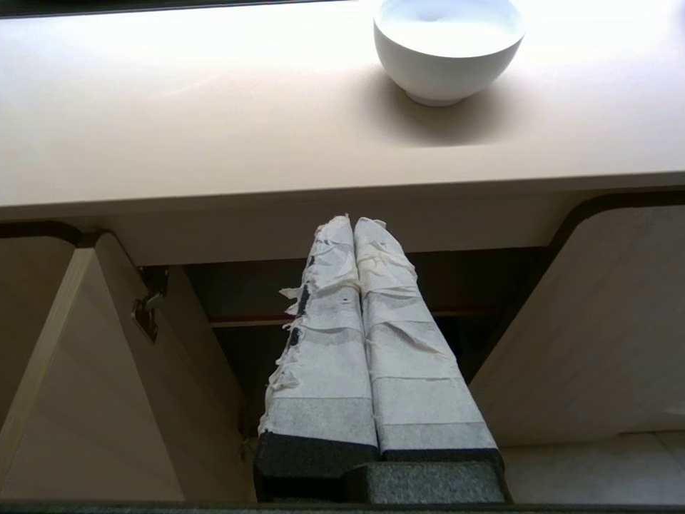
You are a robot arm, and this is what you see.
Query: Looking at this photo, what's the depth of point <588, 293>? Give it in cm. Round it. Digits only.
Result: 51
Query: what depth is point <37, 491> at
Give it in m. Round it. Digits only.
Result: 0.28
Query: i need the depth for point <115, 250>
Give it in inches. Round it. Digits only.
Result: 15
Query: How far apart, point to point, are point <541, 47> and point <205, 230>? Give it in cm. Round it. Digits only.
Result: 33
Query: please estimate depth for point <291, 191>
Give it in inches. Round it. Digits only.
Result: 13
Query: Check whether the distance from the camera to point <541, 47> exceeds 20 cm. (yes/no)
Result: yes
